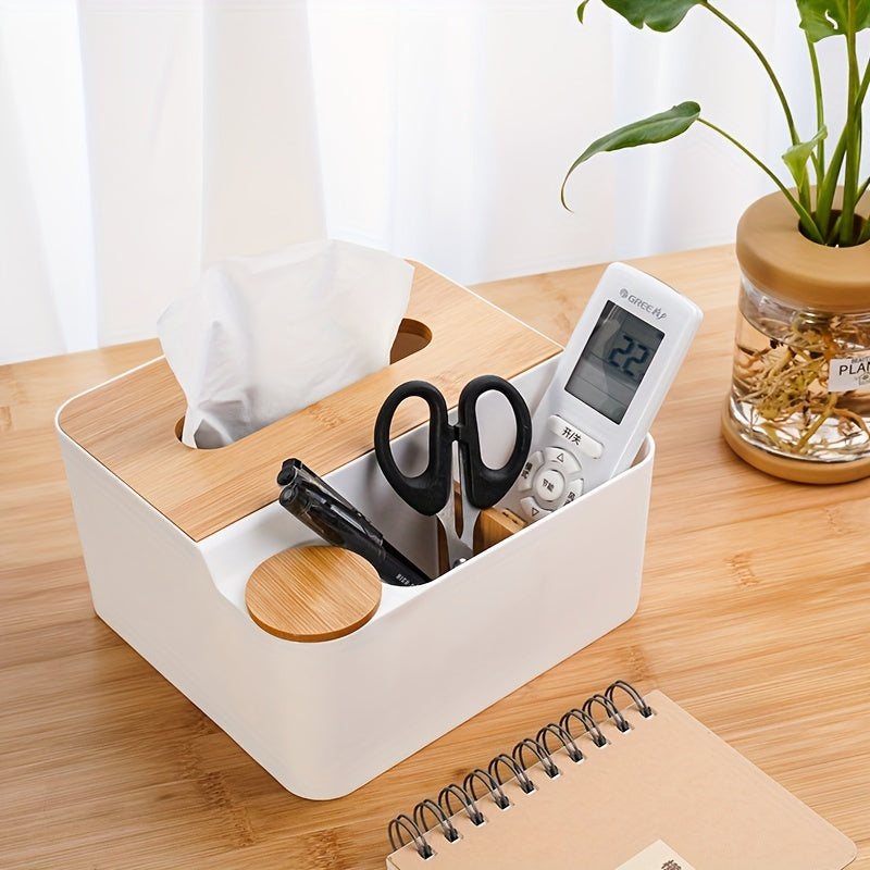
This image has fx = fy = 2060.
I want to know how far the black pen at <343, 524> is from the camera. [cm]
approximately 92.8 cm
How far is point <547, 1> beyond the pair of scissors at <442, 458> as seen from the camera, in cm?
approximately 31.8 cm
From where this photo was taken, how far away is the white tissue paper, in cm?
approximately 100.2 cm
Estimate how far from the lens the tissue box organizer is. [cm]
approximately 92.2 cm
How far from the camera would you say point <332, 461> is, in cm?
approximately 97.7 cm
Point <72, 607>: less than 47 cm from camera?
no
